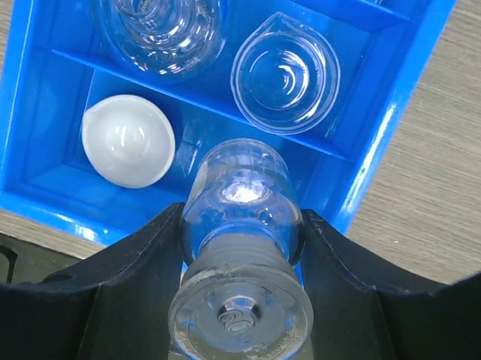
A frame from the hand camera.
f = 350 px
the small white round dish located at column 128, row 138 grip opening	6.3 cm.
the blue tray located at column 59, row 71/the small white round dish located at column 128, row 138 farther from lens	The small white round dish.
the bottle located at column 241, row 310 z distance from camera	8.7 cm.
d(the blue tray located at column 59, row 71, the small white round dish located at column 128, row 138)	5.9 cm.
